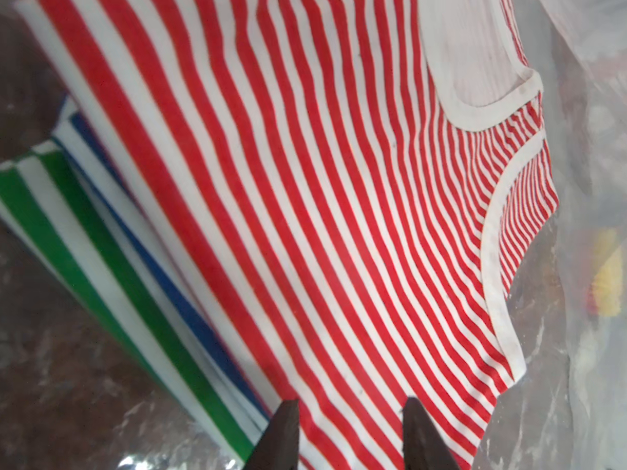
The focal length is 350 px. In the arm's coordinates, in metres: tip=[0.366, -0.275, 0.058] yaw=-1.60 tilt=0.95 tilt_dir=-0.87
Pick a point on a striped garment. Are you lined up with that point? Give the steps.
Striped garment: at (302, 84)
Where the gripper would land if it went straight down: (267, 380)
Offset right in the picture ~ 0.003 m
Offset up in the picture ~ 0.099 m
Picture right, in the arm's axes = (cos(yaw), sin(yaw)) = (cos(-1.60), sin(-1.60)) = (-0.029, -1.000)
Picture up, in the arm's axes = (-sin(yaw), cos(yaw)) = (1.000, -0.029)
Move = offset right * picture right + offset up * picture up = 0.003 * (-0.029, -1.000) + 0.099 * (1.000, -0.029) = (0.099, -0.006) m
Goal = tip + move = (0.366, -0.275) + (0.099, -0.006) = (0.465, -0.281) m
Length of the move = sqrt(0.099**2 + (-0.006)**2) = 0.099 m
Lined up (within 0.02 m)? 0.099 >= 0.02, so no
